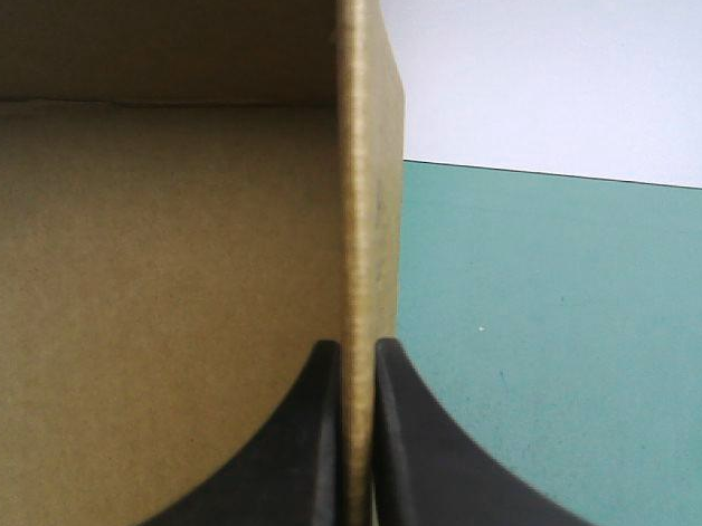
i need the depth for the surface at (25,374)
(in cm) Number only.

20.5

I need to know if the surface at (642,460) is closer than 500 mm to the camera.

yes

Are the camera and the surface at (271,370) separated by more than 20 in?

no

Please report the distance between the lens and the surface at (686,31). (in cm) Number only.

57.7

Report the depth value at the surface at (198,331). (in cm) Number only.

19.4

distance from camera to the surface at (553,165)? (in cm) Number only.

55.3

